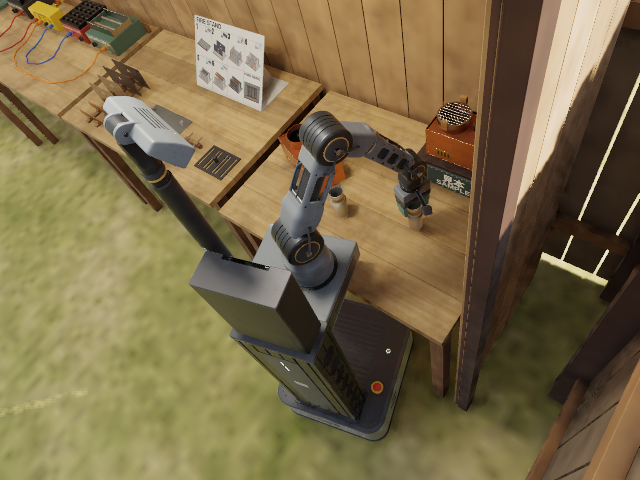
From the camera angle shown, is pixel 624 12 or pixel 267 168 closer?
pixel 624 12

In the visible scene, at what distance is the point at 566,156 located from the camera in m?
1.317

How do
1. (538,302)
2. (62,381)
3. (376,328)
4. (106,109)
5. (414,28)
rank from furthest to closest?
(62,381)
(538,302)
(376,328)
(414,28)
(106,109)

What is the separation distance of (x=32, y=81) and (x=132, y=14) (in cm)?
66.2

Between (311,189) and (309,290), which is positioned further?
(309,290)

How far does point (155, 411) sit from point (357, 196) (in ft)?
4.846

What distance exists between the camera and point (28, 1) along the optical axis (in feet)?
9.457

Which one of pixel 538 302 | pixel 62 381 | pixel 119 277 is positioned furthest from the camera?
pixel 119 277

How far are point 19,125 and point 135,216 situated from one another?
1311mm

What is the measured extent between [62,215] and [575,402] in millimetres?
3099

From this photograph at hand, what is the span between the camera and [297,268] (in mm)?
1289

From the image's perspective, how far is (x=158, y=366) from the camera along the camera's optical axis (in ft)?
7.844

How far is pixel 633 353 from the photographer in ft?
3.643

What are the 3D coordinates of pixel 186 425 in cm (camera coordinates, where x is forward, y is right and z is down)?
(219.7, -62.5, 86.9)

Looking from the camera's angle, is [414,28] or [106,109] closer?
[106,109]

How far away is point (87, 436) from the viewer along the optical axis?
2.276 m

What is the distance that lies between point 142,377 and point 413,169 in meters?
1.830

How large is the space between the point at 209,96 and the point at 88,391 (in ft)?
5.271

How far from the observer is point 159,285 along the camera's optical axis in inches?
104.65

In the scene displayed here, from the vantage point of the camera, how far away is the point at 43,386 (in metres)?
2.477

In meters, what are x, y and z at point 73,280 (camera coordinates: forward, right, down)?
(2.817, -1.480, 0.243)

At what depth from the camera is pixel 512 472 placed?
181.7 cm

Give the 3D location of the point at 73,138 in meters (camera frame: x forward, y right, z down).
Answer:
(3.561, -1.871, -0.771)
